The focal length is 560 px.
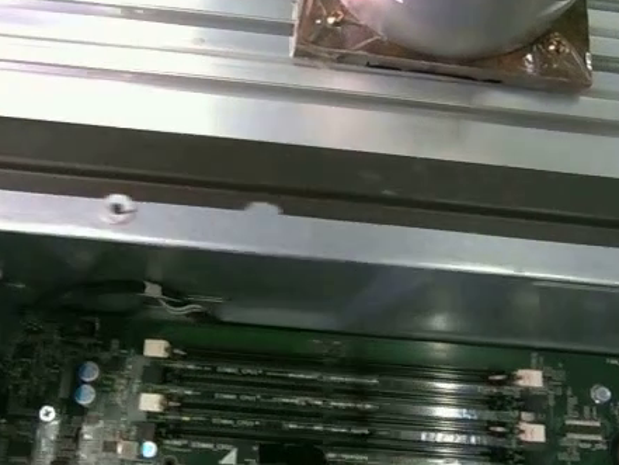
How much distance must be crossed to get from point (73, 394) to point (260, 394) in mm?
75

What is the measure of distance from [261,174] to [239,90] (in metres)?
0.21

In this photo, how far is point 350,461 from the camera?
220 millimetres

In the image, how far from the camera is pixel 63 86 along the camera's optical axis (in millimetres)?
275

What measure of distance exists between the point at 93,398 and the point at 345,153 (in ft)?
0.54

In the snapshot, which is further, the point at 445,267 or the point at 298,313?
the point at 298,313

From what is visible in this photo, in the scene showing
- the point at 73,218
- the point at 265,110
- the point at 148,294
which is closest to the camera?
the point at 73,218

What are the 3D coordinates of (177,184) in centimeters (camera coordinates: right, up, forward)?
(-2.1, 0.8, 8.8)

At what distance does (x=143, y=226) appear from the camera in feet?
0.28

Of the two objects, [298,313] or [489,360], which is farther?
[489,360]

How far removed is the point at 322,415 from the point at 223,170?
160 millimetres

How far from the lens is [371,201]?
9.2cm

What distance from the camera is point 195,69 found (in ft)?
0.95

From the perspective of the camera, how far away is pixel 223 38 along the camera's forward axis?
11.71 inches

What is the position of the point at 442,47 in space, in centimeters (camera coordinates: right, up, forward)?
(6.7, 9.4, 29.6)

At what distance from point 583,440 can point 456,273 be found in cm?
19.0

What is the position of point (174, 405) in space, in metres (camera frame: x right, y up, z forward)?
(-0.052, -0.067, 0.209)

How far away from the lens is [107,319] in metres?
0.22

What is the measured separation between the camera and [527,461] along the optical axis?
0.23m

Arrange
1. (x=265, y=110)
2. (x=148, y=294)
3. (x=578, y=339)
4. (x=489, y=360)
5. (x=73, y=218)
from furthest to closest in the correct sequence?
1. (x=265, y=110)
2. (x=489, y=360)
3. (x=578, y=339)
4. (x=148, y=294)
5. (x=73, y=218)

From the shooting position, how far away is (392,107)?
0.990ft

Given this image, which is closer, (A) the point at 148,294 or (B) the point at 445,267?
(B) the point at 445,267
